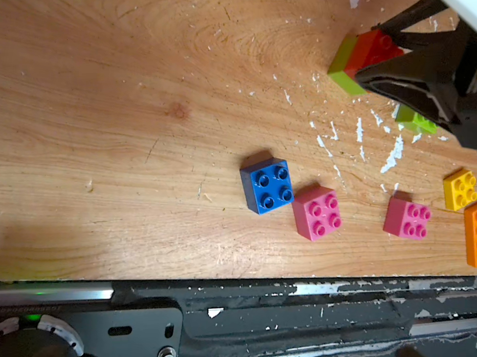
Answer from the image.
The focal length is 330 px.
Prompt: A pointer held at the yellow brick at (461,195) should indicate the blue brick at (265,177). Which way in the image does it aim horizontally, left or right?
Response: left

Prompt: Does dragging the pink brick at (317,216) leftward take it away from the middle of the image?
Response: no

Prompt: Which side of the frame should the arm head for if it wants to avoid the pink brick at (317,216): left or right?
Response: left

Prompt: Making a two-panel strip of the yellow brick at (461,195) and the blue brick at (265,177) arranged as they are in the photo, which panel goes on the left, the yellow brick at (461,195) or the blue brick at (265,177)?
Response: the blue brick

